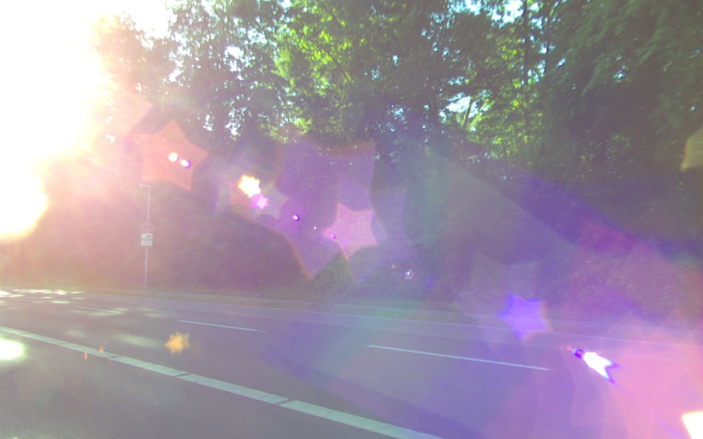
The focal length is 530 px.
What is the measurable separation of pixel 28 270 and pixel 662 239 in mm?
46156

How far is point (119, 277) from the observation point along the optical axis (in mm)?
34005

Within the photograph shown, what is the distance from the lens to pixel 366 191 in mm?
29810

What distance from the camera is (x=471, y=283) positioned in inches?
688

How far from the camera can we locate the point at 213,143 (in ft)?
101

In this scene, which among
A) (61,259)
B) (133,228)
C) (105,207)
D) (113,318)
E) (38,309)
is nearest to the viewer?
(113,318)

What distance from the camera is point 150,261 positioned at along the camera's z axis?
31.8 m

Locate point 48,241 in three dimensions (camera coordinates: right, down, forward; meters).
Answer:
(-23.31, 1.68, 41.49)

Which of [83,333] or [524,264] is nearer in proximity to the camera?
[83,333]

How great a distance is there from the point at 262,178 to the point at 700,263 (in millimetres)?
19722

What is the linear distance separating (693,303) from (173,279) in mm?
25114

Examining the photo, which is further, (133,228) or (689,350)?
(133,228)

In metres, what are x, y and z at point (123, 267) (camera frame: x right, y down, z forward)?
(-14.37, 2.98, 33.68)

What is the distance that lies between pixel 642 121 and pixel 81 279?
1393 inches

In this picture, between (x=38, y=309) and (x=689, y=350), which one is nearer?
(x=689, y=350)

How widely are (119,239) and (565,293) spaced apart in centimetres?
2806

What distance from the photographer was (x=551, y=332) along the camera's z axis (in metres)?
9.44

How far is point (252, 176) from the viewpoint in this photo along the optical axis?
1182 inches

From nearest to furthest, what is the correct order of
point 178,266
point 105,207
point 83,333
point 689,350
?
point 689,350 < point 83,333 < point 178,266 < point 105,207

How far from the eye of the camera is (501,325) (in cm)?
1061

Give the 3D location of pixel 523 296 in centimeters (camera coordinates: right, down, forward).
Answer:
(513, 225, 1550)

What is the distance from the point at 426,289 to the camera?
57.9 ft

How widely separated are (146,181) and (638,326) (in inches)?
1136
